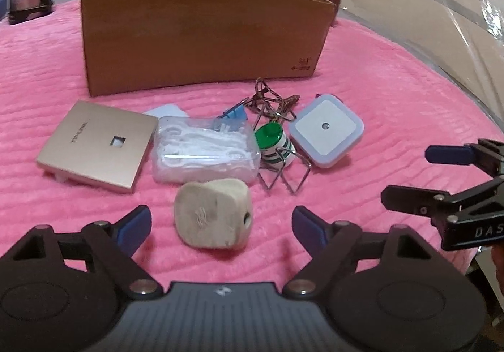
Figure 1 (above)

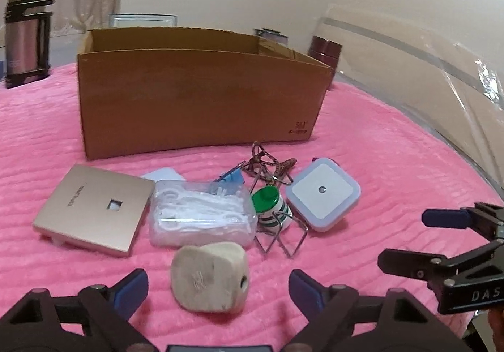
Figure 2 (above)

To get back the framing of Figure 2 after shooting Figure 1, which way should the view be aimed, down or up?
up
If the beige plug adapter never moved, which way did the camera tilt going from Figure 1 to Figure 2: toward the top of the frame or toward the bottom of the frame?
toward the top of the frame
